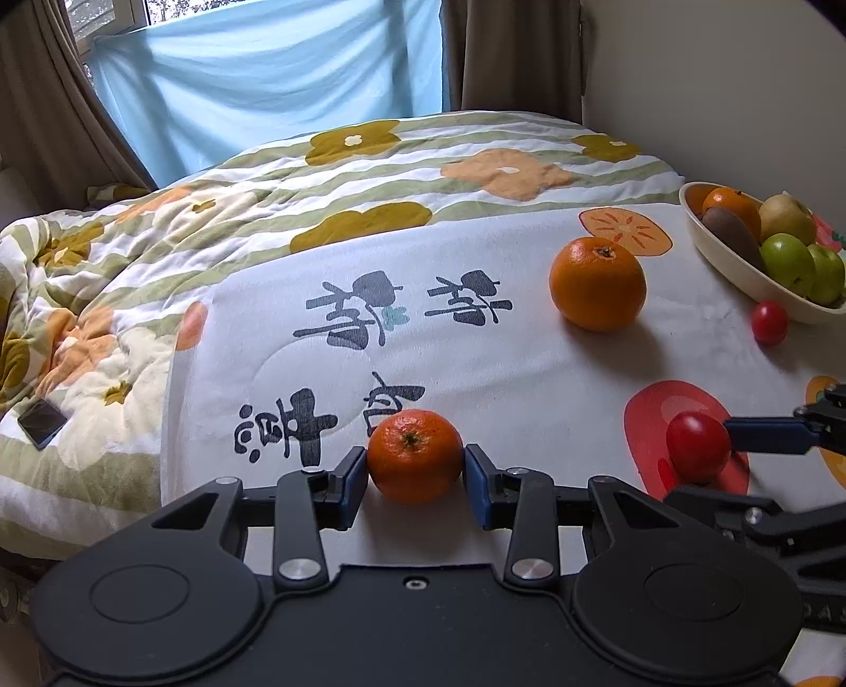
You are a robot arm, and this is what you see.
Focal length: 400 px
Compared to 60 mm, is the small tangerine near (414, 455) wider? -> No.
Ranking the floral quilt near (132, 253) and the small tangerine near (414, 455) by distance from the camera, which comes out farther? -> The floral quilt.
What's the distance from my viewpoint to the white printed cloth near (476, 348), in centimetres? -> About 21.4 cm.
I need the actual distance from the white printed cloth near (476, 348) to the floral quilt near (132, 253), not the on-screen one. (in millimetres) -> About 893 mm.
